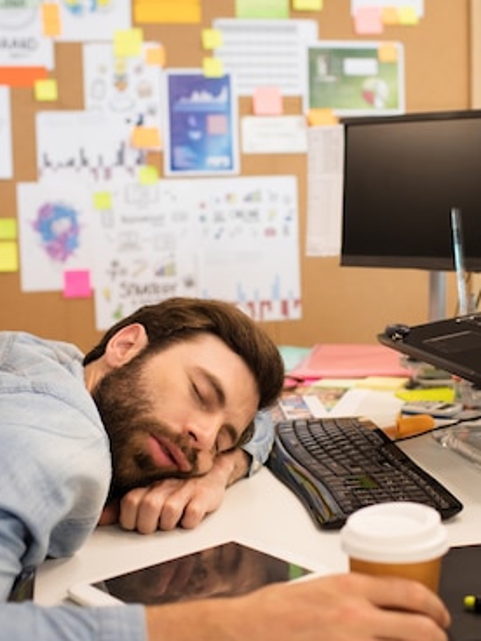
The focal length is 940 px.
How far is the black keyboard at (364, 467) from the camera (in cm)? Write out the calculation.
Edges: (275, 427), (462, 508)
True span: about 28.5 cm
Span in pixels = sqrt((462 - 275)^2 + (508 - 427)^2) = 204 px
Depth = focal length * true span / span in pixels = 940 * 28.5 / 204 = 131.3 cm
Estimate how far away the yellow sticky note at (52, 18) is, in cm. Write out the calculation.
Edges: (50, 1), (52, 38)
True span: about 11.0 cm
Span in pixels = sqrt((52 - 50)^2 + (38 - 1)^2) = 37 px
Depth = focal length * true span / span in pixels = 940 * 11.0 / 37 = 279.5 cm
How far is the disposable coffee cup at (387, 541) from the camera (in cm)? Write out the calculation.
Edges: (341, 545), (447, 545)
True span: about 9.0 cm
Span in pixels = 447 - 341 = 106 px
Depth = focal length * true span / span in pixels = 940 * 9.0 / 106 = 79.8 cm
